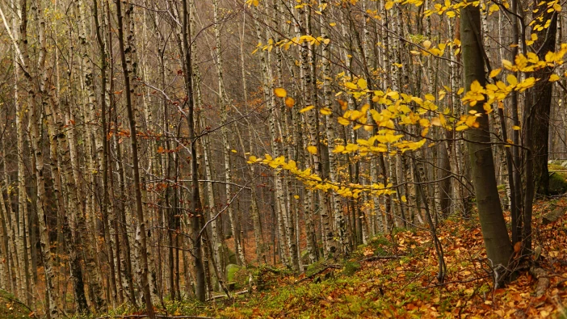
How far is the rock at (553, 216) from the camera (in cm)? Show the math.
Opposite edges: (541, 221), (566, 209)
True span: about 31.5 cm
Span in the image = sqrt((566 - 541)^2 + (221 - 209)^2) = 28 px
Focal length: about 440 px
Depth = focal length * true span / span in the image = 440 * 31.5 / 28 = 495.0 cm
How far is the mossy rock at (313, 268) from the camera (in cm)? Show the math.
Opposite edges: (304, 272), (323, 264)
True span: about 30.2 cm
Span in the image = sqrt((323 - 304)^2 + (272 - 264)^2) = 21 px
Depth = focal length * true span / span in the image = 440 * 30.2 / 21 = 632.8 cm
